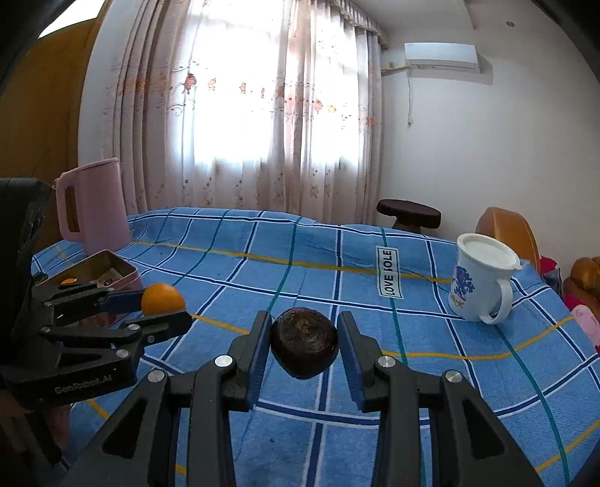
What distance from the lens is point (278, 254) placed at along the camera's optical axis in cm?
37.9

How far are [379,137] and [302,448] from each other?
2479 millimetres

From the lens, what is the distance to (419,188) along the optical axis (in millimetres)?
2114

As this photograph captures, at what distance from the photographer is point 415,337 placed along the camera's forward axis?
0.224 metres

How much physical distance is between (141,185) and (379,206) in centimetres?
181.2

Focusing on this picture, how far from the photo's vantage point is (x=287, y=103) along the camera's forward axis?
122.0cm

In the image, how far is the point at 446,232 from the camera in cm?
202.6

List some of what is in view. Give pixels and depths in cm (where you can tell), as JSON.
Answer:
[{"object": "tin", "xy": [112, 271], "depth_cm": 30.1}, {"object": "pink kettle", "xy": [92, 204]}, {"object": "dark brown round fruit", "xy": [305, 343], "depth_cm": 11.0}]

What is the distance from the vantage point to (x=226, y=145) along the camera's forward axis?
114.3 cm

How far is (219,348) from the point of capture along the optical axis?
0.675ft

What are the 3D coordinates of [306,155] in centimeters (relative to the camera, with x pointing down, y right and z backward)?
(-73.9, 2.8, -154.0)

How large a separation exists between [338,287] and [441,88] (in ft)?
8.379

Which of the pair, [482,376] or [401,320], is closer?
[482,376]

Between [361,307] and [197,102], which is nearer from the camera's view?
[361,307]

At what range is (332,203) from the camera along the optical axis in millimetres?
1998

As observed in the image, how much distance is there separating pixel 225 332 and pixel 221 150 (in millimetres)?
1204

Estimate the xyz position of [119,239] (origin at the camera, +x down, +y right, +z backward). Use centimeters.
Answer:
(-4.3, -42.9, -41.1)

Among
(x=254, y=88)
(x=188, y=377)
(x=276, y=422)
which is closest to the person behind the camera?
(x=188, y=377)
